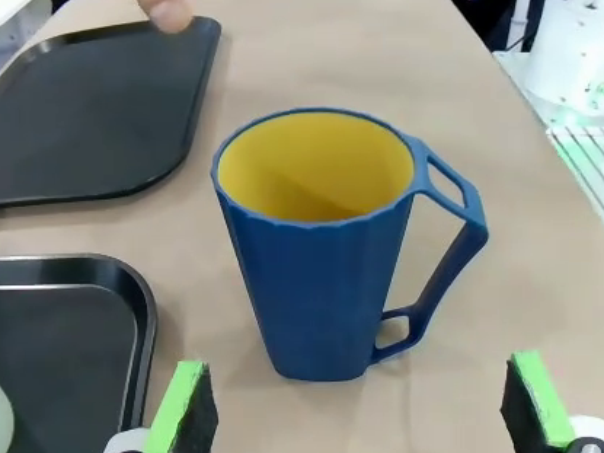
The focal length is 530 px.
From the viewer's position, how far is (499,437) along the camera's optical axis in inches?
8.86

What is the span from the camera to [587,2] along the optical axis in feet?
1.95

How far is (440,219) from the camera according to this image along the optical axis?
34.2 cm

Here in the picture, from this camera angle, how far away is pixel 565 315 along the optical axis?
0.28 metres

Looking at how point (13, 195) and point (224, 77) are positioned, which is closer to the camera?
point (13, 195)

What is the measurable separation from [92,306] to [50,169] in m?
0.17

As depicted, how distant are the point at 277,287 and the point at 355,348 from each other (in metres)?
0.06

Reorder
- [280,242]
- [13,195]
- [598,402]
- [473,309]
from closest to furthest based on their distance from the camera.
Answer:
[280,242] < [598,402] < [473,309] < [13,195]

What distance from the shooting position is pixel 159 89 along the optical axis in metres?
0.49

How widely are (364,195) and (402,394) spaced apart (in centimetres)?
9.9

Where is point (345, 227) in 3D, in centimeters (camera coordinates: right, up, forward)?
(1.4, 0.0, 17.0)

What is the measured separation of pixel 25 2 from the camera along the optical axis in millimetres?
852

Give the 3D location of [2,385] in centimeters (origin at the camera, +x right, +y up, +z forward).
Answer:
(-17.0, -8.7, 25.4)

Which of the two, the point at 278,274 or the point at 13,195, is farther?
the point at 13,195

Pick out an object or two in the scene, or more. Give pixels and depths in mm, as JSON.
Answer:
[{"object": "mug", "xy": [323, 261], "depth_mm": 181}]

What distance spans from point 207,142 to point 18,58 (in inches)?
13.62

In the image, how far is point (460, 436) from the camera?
22.8cm

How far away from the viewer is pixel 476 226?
0.649ft
